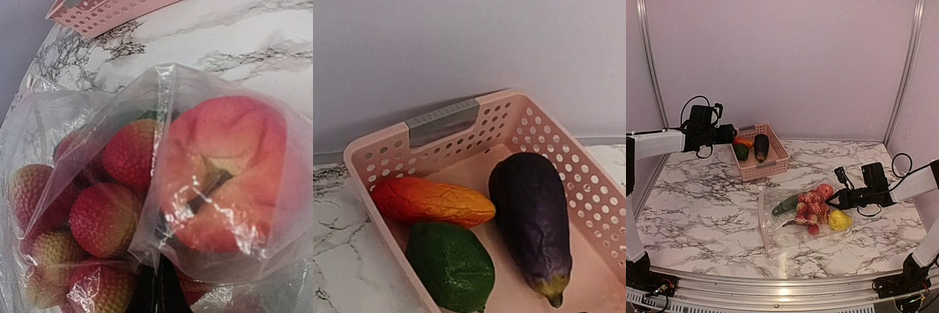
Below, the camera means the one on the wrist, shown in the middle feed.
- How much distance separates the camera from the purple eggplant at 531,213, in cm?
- Roughly 25.8 cm from the viewpoint.
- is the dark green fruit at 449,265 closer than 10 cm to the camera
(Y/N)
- N.
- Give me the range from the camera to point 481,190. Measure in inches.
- It's about 13.2 in away.
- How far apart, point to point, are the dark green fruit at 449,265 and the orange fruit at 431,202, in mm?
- I get 60 mm.
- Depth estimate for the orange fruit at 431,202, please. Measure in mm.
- I'd say 253 mm.
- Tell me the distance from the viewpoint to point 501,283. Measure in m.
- I'd estimate 0.271 m.
